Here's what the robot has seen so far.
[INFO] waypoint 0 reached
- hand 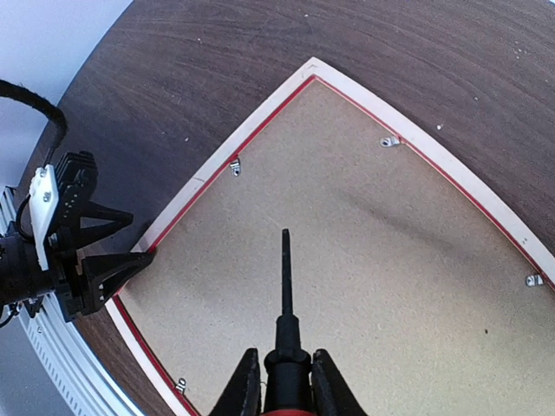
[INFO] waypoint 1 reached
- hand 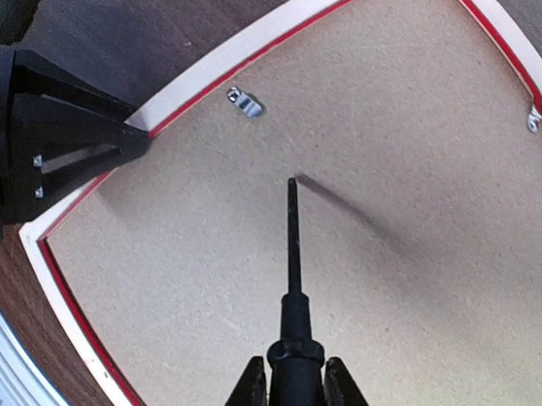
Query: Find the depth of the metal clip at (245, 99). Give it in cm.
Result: 16.4 cm.
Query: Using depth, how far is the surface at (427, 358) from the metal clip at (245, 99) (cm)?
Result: 16.8 cm.
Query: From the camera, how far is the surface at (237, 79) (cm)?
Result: 16.7 cm.
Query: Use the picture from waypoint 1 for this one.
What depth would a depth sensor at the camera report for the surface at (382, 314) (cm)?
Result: 15.4 cm.
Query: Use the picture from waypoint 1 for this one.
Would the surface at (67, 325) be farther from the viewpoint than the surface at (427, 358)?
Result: Yes.
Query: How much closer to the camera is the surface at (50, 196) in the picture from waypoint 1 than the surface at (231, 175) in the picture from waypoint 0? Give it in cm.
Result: 11.8 cm.
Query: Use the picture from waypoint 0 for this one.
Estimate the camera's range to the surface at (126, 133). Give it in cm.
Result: 33.6 cm.
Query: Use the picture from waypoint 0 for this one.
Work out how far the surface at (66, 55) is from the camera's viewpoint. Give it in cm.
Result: 40.1 cm.
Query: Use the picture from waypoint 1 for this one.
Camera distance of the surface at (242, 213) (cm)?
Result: 16.6 cm.
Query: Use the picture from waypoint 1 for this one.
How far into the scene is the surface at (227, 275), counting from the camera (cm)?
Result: 16.7 cm.
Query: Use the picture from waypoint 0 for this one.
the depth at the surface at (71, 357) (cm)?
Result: 29.5 cm.
